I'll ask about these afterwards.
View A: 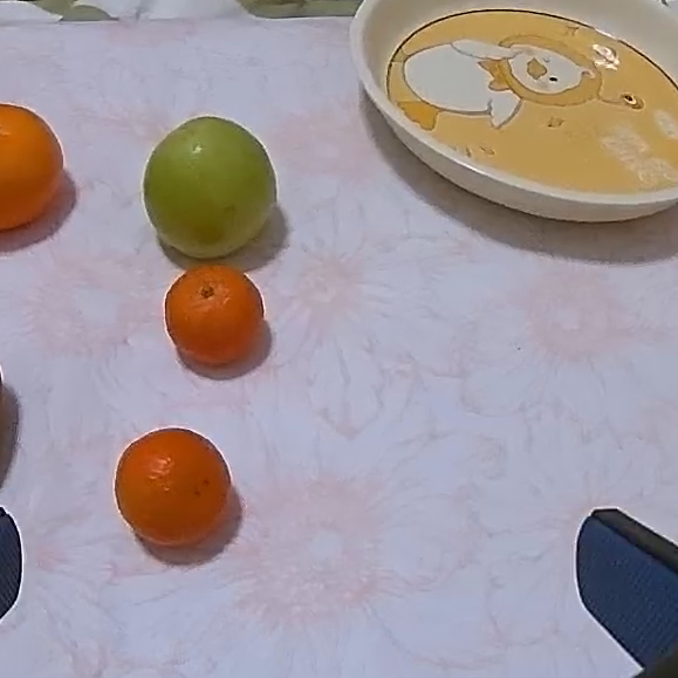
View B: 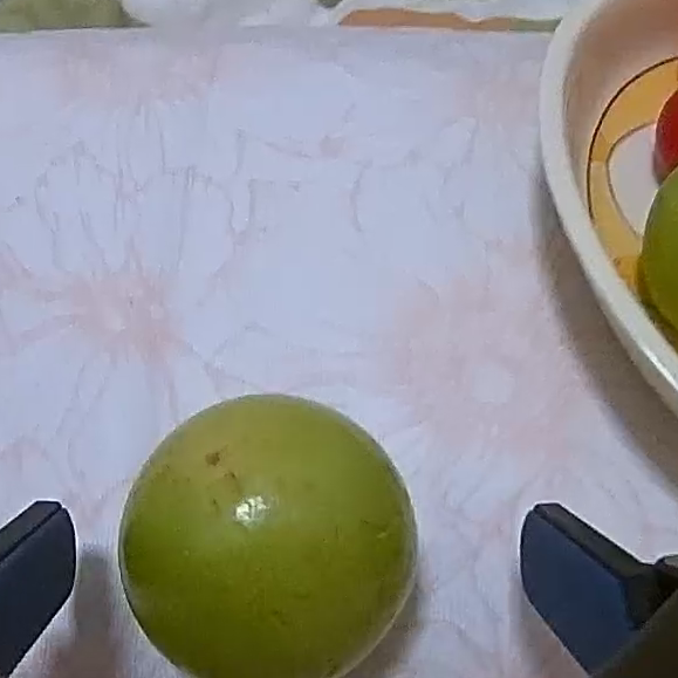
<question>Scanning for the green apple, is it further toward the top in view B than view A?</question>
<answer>no</answer>
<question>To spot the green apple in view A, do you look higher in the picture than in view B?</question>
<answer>yes</answer>
